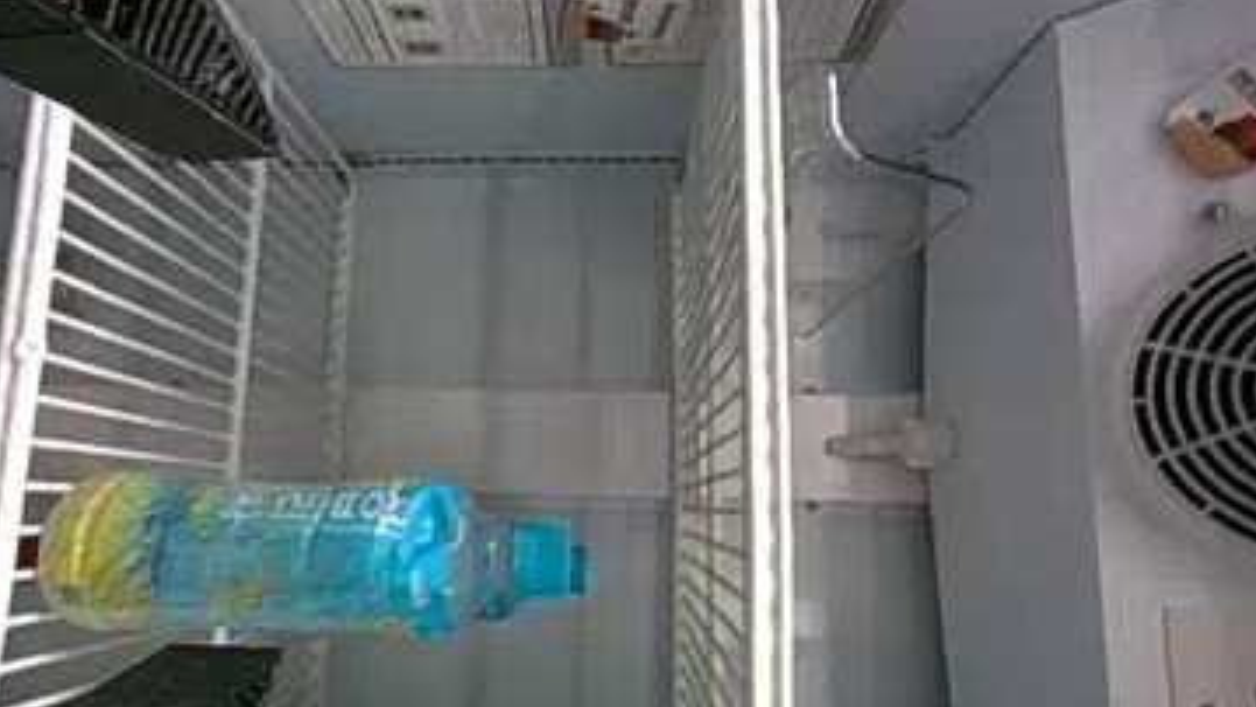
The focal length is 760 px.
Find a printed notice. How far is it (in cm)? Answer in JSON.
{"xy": [390, 26], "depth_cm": 45.5}
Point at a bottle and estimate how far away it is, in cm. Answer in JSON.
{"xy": [362, 554], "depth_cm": 28.3}
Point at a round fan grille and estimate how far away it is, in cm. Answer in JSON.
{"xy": [1212, 376], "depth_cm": 35.6}
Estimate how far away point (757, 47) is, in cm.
28.5
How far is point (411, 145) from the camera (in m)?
0.600
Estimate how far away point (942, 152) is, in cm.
57.8
